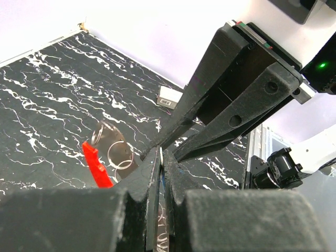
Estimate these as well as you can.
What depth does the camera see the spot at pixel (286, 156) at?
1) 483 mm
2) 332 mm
1)
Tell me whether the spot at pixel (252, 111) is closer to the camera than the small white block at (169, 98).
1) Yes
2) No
1)
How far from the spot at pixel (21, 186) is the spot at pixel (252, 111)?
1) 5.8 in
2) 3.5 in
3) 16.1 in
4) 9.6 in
3)
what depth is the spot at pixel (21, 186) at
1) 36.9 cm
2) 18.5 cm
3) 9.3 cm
1)
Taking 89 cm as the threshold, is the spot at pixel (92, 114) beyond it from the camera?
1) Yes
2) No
2)
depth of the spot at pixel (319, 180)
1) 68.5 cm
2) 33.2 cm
1)
